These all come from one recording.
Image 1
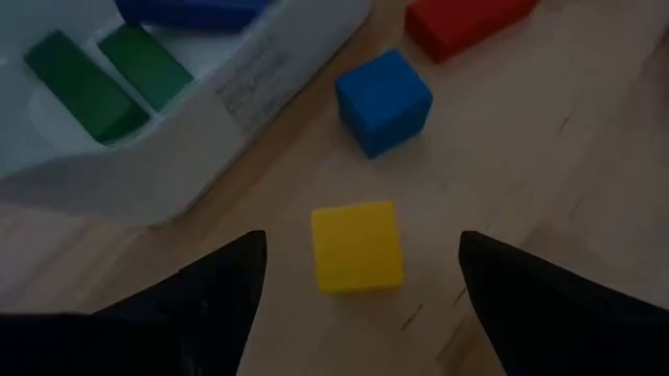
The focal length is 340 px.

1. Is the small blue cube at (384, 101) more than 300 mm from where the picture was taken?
No.
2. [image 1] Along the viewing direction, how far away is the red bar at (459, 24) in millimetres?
161
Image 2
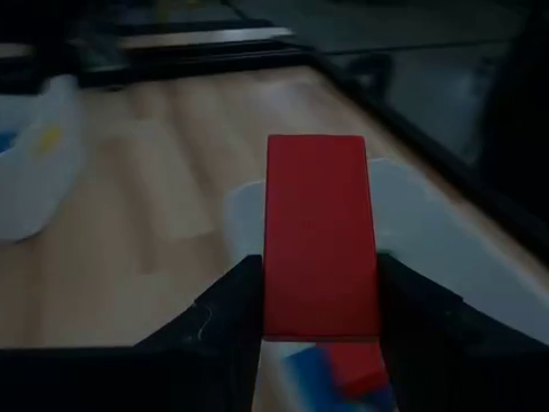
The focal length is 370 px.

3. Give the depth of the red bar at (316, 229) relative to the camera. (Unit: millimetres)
101
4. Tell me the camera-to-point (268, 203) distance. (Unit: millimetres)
104
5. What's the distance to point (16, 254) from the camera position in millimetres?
286
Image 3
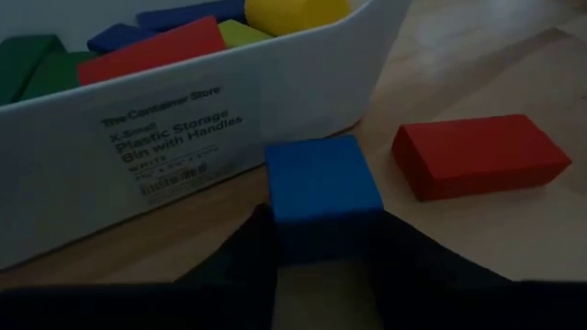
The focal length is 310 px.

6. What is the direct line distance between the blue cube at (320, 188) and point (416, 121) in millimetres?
83
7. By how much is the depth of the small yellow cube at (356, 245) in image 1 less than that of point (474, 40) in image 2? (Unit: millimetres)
3328
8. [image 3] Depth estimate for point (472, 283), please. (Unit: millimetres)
56
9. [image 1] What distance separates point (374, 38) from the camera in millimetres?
181
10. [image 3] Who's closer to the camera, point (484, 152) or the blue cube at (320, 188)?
blue cube at (320, 188)
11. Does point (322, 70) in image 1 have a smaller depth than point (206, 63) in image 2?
Yes.
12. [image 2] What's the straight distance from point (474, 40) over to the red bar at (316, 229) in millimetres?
4140
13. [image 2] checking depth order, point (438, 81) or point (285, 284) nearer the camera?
point (285, 284)
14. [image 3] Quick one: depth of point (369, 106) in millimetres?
156
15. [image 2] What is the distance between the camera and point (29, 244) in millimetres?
294
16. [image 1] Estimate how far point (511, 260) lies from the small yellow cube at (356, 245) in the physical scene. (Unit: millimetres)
50
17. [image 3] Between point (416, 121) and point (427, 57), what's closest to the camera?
point (416, 121)
